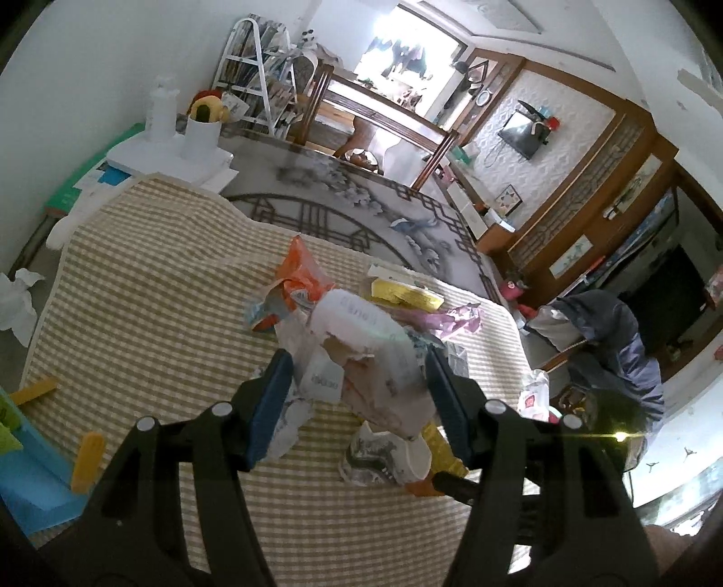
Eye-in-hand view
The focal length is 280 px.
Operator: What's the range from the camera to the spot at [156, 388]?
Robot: 18.8 cm
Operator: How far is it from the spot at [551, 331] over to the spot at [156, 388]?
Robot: 104.9 cm
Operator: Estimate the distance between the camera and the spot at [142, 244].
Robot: 23.2 cm
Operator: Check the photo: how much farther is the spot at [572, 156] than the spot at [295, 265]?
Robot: 166.9 cm
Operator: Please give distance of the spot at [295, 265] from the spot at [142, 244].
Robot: 18.1 cm
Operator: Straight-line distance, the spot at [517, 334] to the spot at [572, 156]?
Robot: 268.6 cm
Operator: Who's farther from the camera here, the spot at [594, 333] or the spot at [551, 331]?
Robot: The spot at [551, 331]
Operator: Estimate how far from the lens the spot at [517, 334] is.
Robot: 54.0 cm
